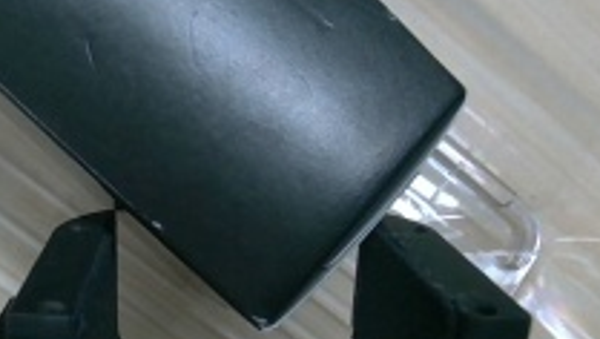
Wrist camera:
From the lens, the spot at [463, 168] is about 7in away.
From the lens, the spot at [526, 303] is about 7in away.
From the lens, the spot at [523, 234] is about 7in away.
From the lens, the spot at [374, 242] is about 4in away.
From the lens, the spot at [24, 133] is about 5in away.
